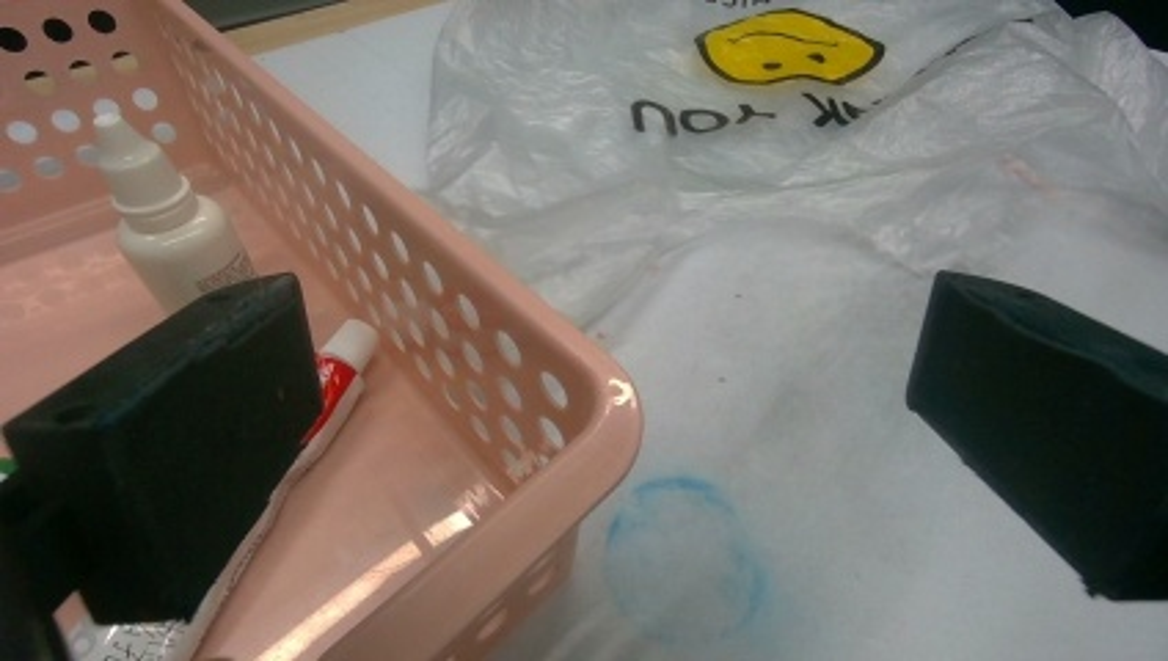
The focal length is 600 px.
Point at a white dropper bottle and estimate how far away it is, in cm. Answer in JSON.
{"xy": [180, 243], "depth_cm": 17.6}
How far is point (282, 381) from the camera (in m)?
0.074
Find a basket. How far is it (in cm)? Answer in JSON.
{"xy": [414, 552], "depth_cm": 16.8}
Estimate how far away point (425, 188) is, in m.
0.282
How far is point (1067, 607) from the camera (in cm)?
16.4
